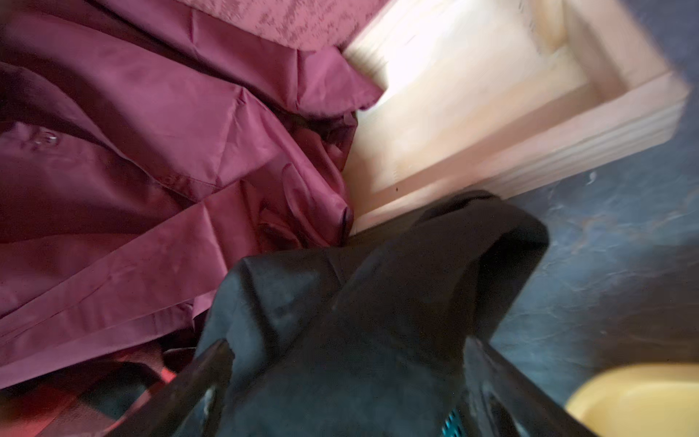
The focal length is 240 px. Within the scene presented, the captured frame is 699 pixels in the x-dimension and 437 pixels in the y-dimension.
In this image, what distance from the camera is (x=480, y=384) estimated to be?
84 millimetres

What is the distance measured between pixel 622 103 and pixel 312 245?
24.0 cm

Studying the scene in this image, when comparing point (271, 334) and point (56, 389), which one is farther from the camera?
point (56, 389)

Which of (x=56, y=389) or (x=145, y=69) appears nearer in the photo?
(x=56, y=389)

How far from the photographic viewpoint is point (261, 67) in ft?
1.055

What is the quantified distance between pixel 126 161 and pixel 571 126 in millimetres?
374

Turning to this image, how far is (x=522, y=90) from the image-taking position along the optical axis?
8.28 inches

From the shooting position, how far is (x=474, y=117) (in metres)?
0.236

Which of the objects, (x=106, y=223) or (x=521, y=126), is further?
(x=106, y=223)

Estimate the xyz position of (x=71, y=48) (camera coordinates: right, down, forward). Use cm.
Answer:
(-25.8, -14.4, 23.0)

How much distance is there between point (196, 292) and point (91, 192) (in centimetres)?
14.9

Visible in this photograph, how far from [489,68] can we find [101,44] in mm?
379

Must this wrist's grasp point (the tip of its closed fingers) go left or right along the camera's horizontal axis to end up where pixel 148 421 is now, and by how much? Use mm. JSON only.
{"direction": "left", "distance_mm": 48}

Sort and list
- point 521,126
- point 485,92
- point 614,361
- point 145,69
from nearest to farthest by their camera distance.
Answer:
point 614,361
point 521,126
point 485,92
point 145,69

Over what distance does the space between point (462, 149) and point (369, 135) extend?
0.430ft

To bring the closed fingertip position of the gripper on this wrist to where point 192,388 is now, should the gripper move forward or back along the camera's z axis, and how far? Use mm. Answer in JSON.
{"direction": "back", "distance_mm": 23}

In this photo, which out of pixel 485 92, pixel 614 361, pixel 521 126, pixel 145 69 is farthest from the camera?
pixel 145 69

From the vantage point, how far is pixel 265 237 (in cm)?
25.3

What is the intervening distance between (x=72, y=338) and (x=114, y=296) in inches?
1.10

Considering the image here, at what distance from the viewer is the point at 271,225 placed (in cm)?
26.3

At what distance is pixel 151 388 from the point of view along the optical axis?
0.212 meters

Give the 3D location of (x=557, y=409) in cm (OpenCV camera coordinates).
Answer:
(5.2, 4.5, 6.0)

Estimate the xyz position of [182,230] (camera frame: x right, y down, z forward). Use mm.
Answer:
(-140, 14, 211)

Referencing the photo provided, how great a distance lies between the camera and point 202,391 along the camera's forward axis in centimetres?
7.7

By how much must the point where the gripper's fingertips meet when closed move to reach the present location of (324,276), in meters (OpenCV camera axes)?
(-0.016, -0.008, 0.085)

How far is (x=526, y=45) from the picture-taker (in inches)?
8.45

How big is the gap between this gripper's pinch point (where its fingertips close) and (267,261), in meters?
0.115
